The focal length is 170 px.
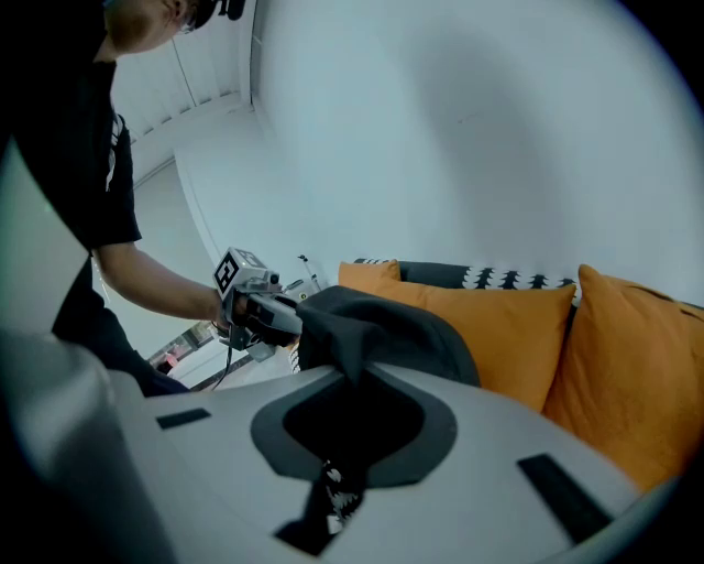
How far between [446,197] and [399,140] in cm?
22.5

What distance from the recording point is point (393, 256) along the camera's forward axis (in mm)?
713

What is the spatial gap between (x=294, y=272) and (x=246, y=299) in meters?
1.52

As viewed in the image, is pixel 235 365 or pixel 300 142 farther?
pixel 235 365

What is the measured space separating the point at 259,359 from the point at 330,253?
1295mm

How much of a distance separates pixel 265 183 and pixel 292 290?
1.13 m

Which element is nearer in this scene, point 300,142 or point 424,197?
point 424,197

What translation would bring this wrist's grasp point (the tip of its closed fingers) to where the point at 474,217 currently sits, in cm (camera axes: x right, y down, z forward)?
(30.2, -21.5, 24.8)

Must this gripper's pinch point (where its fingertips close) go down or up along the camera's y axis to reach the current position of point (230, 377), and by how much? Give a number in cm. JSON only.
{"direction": "down", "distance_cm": 98.0}

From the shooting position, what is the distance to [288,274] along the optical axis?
1644mm

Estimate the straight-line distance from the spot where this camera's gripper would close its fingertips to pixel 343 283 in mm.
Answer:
800

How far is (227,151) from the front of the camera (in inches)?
46.24

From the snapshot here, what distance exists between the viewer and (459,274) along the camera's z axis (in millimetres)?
429

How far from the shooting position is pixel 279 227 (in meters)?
1.55

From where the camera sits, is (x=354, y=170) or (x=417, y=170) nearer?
(x=417, y=170)

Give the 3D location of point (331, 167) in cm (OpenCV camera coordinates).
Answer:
(-13.7, -59.0, 75.7)

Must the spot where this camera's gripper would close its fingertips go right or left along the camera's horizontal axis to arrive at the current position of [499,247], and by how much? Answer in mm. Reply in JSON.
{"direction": "right", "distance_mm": 356}

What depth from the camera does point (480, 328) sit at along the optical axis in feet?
0.81

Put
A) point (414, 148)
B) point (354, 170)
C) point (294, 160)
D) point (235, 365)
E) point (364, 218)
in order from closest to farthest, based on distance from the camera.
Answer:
point (414, 148) < point (354, 170) < point (364, 218) < point (294, 160) < point (235, 365)

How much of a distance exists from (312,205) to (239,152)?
46.10 inches

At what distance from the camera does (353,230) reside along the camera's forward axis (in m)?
0.87

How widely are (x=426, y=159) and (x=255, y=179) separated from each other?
1.72 metres

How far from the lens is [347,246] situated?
39.71 inches

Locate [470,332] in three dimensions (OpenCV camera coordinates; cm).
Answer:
(20.2, 9.1, 25.9)

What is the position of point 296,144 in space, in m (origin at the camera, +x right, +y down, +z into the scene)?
(-0.424, -0.942, 0.914)

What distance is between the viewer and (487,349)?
0.22 metres

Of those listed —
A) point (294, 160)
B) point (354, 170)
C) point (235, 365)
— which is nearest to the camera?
point (354, 170)
